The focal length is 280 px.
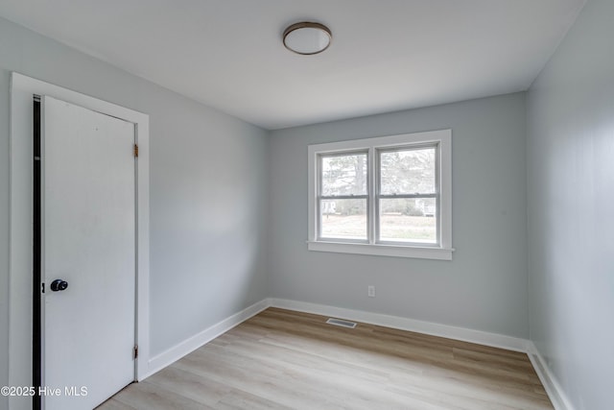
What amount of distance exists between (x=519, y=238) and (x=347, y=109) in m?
2.26

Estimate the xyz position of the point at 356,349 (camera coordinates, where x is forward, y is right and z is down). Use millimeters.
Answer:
(2865, 510, 1486)

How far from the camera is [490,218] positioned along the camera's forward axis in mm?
2910

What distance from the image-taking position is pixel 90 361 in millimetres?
1992

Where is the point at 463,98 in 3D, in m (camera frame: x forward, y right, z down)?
(2.95, 1.66, -1.13)

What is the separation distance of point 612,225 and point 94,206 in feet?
10.2

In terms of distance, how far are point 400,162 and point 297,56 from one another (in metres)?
1.90

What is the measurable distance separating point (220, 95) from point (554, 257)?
10.6 ft

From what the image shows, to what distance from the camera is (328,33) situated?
1.77 metres

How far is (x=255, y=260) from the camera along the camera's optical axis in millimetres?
3902

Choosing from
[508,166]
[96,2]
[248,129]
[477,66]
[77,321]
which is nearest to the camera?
[96,2]

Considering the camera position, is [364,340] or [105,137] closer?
[105,137]

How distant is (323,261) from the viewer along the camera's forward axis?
3787mm

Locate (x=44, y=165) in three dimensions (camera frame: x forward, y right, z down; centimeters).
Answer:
(175, -165, -25)

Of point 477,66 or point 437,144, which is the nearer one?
point 477,66

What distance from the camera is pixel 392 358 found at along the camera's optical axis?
105 inches

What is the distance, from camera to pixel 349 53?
2049 mm

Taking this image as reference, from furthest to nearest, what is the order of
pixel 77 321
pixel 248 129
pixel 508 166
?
pixel 248 129 → pixel 508 166 → pixel 77 321

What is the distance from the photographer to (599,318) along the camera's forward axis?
1.48 m

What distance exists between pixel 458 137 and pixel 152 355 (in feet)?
12.2

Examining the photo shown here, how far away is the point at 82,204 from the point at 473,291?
3639 millimetres

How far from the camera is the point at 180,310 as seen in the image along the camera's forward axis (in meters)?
2.76

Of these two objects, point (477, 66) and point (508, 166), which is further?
point (508, 166)
